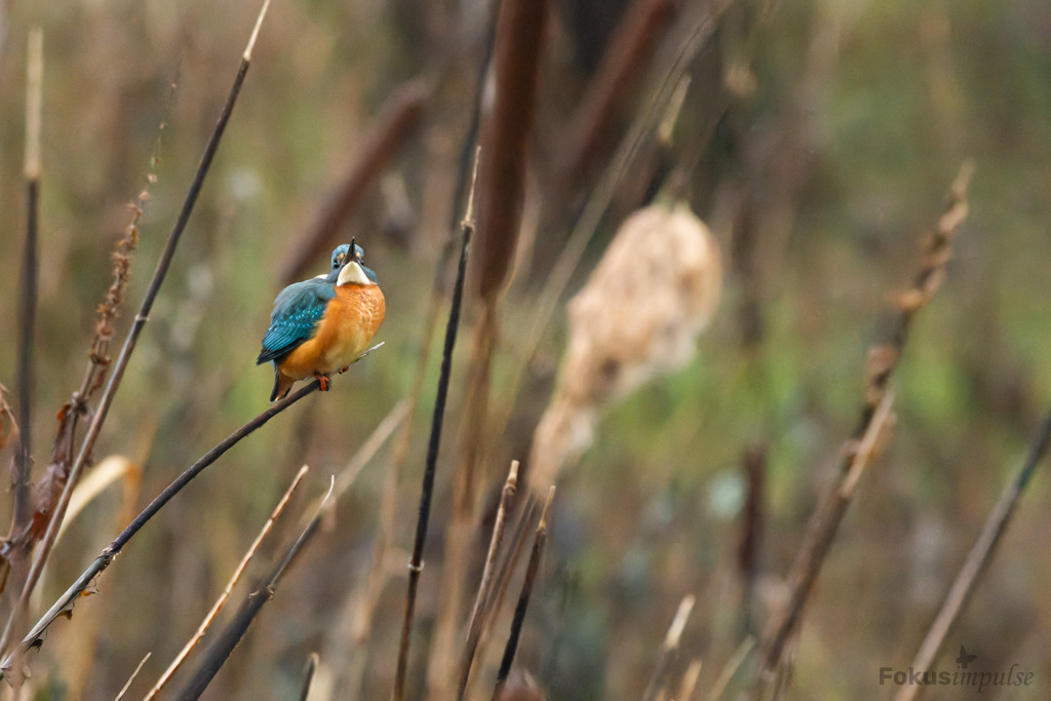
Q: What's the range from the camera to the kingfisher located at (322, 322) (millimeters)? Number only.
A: 835
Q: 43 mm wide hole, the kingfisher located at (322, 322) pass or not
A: no
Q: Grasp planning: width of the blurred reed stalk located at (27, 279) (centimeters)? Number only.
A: 1.0
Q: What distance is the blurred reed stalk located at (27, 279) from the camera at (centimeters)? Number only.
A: 89.4
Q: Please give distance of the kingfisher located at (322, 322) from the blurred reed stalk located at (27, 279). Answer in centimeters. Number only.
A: 25.2
